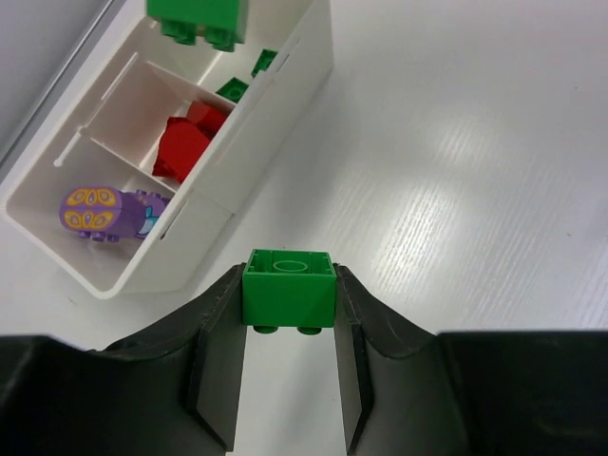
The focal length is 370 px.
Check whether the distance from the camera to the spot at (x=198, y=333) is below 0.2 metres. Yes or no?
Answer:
yes
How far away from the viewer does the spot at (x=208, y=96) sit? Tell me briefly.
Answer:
Around 0.320 metres.
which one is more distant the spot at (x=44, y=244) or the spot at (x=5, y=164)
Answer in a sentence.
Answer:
My answer is the spot at (x=5, y=164).
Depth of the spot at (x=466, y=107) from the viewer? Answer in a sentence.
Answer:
I'd say 0.329 metres.
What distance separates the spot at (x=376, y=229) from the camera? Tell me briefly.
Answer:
Close to 0.318 metres.
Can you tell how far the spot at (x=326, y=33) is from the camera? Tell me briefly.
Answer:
Looks like 0.322 metres.
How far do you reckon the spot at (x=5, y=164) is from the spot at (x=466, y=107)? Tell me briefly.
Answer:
About 0.537 metres, straight-line.
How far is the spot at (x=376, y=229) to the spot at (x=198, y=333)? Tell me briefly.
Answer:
Close to 0.252 metres.
